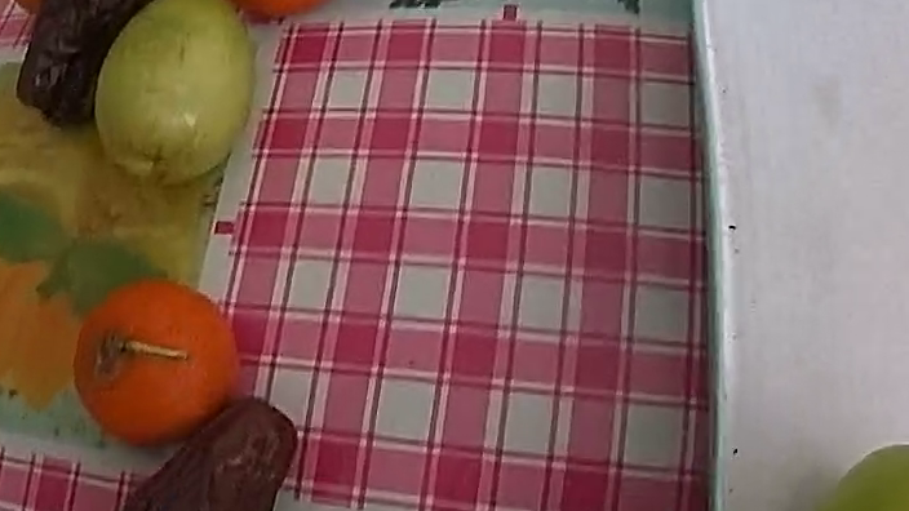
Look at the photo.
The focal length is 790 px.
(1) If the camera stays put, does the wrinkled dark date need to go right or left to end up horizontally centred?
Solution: right
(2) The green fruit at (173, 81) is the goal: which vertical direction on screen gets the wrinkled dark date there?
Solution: up
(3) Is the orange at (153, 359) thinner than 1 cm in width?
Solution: nope
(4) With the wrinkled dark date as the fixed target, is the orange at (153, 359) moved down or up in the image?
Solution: down
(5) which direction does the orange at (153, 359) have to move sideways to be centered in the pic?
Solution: right
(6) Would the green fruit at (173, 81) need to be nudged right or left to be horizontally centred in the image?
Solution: right
